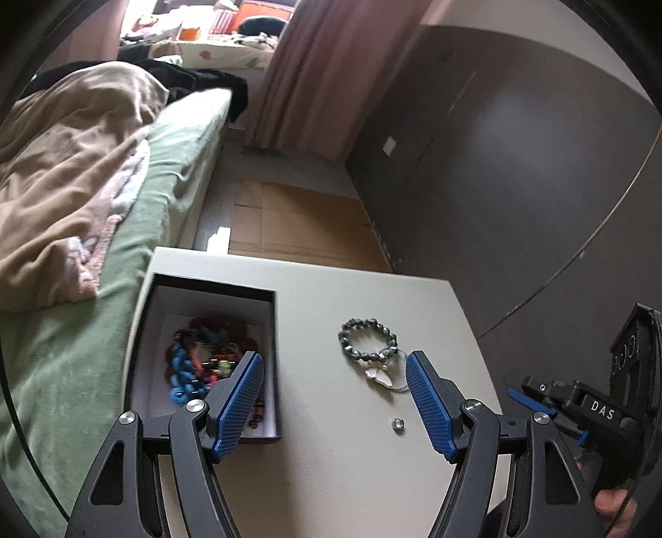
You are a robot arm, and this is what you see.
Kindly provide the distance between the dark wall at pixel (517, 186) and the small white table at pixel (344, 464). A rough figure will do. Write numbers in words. seven hundred eighty-five millimetres
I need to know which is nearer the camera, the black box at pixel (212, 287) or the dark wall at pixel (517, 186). the black box
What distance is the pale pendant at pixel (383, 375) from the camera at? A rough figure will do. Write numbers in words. two hundred fifty millimetres
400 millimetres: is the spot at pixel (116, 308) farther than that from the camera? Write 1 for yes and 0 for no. 0
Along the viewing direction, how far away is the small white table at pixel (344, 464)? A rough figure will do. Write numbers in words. one hundred eighty-four millimetres
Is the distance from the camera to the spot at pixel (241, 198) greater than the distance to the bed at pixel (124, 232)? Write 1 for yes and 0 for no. 1
